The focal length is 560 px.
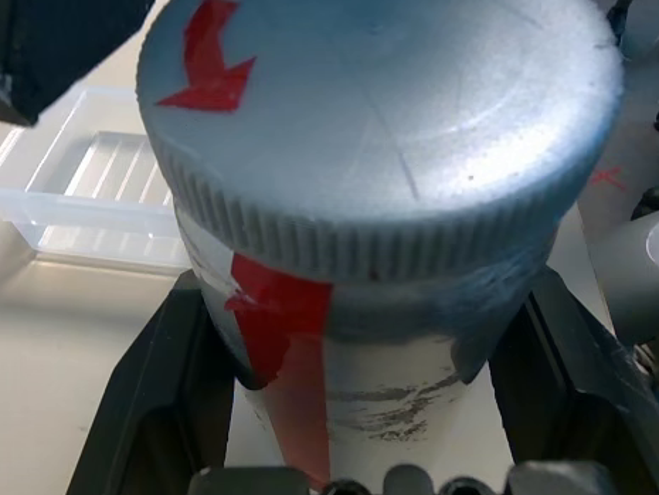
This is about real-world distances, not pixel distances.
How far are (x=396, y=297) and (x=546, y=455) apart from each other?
45 millimetres

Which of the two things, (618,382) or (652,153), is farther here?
(652,153)

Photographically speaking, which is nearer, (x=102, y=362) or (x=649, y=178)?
(x=102, y=362)

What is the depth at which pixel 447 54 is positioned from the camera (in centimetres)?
6.4

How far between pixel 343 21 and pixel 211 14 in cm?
1.7

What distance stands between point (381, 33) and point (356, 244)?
0.028 meters

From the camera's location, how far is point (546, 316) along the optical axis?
0.091 meters

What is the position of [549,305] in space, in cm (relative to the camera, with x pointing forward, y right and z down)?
(9.3, 3.6, 1.0)

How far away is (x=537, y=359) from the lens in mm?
88

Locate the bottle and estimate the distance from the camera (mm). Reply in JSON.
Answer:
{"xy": [380, 88], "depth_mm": 61}

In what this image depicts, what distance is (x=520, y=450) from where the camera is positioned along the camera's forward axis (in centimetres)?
9.6

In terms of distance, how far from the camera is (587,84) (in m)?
0.061

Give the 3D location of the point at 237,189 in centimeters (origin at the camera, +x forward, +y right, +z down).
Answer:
(5.5, -0.9, -0.6)

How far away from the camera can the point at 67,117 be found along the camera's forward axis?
30.9cm

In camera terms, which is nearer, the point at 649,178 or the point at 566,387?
the point at 566,387

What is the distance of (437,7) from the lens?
0.069m

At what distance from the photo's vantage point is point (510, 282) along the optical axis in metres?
0.070

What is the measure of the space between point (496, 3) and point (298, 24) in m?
0.024
